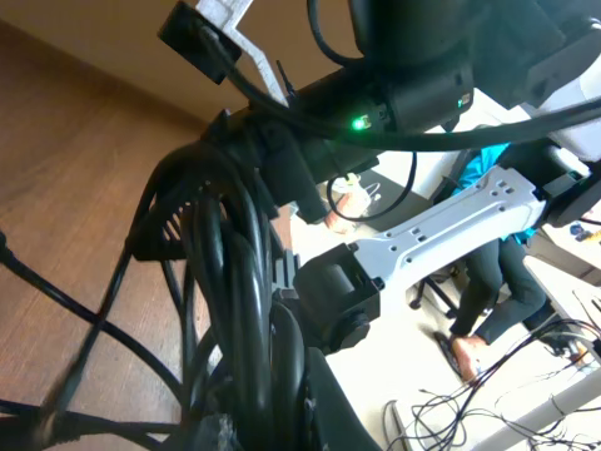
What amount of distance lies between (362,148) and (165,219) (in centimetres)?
11.5

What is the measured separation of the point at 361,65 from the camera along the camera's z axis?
0.228 m

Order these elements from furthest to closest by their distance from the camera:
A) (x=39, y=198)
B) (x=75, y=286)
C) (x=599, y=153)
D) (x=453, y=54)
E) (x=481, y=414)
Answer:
(x=481, y=414) > (x=39, y=198) > (x=75, y=286) > (x=599, y=153) > (x=453, y=54)

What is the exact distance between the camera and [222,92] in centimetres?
86.2

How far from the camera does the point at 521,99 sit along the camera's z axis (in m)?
0.240

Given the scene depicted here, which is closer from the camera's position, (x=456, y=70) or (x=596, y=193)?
(x=456, y=70)

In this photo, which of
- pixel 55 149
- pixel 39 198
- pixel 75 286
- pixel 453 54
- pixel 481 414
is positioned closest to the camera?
pixel 453 54

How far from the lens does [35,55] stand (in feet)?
2.320

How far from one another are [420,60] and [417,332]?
2497mm

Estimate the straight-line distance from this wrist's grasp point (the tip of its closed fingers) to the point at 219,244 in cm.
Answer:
3.2

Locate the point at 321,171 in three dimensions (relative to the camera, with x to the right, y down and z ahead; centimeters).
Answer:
(1.2, -3.1, 23.5)

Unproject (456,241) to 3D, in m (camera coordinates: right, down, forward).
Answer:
(0.156, 0.016, 0.415)

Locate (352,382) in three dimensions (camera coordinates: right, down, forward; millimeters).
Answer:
(238, 726, 1885)

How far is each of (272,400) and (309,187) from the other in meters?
0.152

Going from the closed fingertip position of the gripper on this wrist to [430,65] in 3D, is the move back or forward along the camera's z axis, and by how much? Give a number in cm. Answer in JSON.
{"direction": "forward", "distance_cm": 12.1}

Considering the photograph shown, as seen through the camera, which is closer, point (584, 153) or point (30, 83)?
point (584, 153)

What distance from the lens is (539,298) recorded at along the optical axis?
238.0 cm

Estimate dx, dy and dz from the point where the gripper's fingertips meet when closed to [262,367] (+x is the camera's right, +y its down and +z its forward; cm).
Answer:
(-0.2, -0.6, -1.6)

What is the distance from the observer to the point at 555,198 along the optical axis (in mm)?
418

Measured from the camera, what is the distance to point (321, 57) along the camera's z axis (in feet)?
2.658

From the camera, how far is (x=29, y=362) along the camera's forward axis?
13.42 inches

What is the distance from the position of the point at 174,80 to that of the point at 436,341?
2.285 metres

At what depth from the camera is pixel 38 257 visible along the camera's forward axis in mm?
419

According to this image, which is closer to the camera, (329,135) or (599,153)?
(329,135)

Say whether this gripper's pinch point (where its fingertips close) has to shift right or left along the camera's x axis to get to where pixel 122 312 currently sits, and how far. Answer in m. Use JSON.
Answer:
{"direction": "left", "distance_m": 0.187}

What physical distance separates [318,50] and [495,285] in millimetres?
2047

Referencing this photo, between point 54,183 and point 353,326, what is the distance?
1.361 feet
